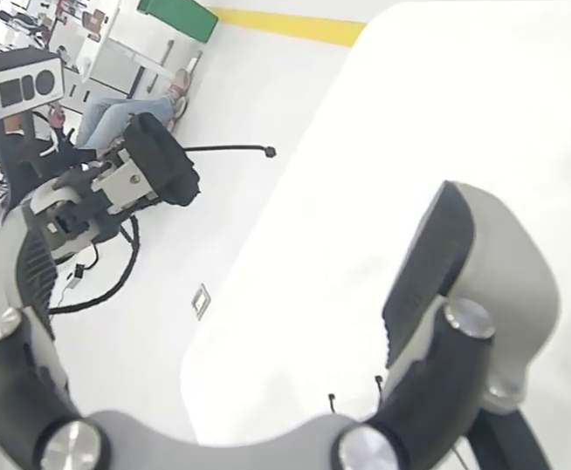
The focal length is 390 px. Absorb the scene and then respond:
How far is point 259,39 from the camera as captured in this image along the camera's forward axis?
6.458ft

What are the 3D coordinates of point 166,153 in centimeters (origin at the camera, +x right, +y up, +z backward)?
(-6.7, 4.6, -20.4)

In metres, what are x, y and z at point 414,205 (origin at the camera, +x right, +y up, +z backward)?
(0.117, 0.032, -0.388)

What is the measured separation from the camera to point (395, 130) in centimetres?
41.9

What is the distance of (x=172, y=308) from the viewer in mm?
1990

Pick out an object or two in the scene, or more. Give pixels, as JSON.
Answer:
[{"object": "thin black zip tie", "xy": [270, 152]}]

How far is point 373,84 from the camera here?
0.455 meters

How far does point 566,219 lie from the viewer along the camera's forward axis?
0.306 m

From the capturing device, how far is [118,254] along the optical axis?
2.654 meters

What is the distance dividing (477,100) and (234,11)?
7.679 feet

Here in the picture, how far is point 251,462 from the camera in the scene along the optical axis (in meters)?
0.064

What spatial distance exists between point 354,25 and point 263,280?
135.4 centimetres

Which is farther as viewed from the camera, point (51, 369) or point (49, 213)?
point (49, 213)

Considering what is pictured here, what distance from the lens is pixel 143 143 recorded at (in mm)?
202

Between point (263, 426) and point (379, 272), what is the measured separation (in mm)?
217

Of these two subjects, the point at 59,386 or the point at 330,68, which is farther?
the point at 330,68

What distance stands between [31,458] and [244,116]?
6.410ft

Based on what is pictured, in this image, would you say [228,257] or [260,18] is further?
[260,18]
